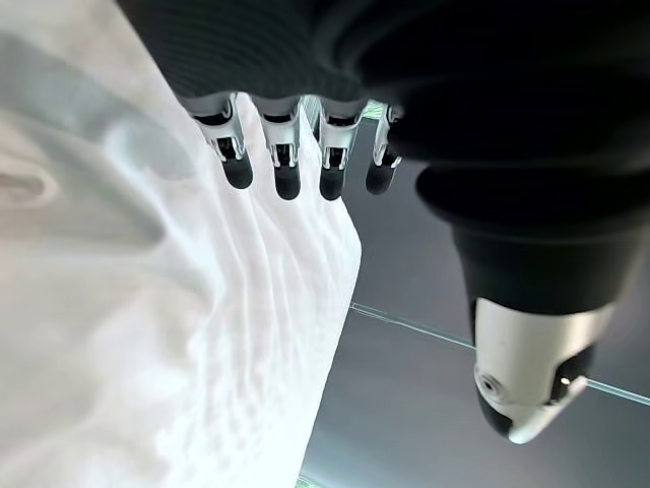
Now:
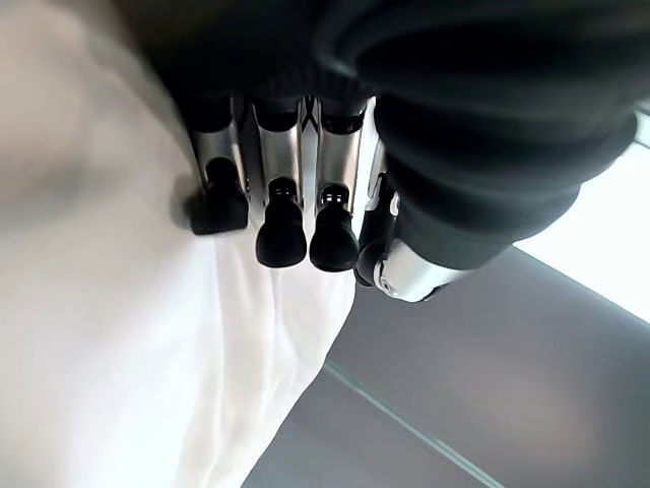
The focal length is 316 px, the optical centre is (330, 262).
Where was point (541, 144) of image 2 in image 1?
on the gripper
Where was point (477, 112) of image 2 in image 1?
on the gripper
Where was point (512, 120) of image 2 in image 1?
on the gripper
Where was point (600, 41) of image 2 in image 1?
on the gripper
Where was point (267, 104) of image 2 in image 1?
on the gripper
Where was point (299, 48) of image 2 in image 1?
on the gripper
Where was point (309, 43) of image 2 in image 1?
on the gripper
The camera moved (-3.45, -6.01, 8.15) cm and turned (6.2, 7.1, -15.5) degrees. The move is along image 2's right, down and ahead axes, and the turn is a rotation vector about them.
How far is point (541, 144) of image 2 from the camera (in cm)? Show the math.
Same point in image 1: it moves with the camera, so can't triangulate
Estimated depth ≈ 5.4 cm
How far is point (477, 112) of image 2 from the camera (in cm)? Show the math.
Same point in image 1: it moves with the camera, so can't triangulate
Estimated depth ≈ 5.3 cm
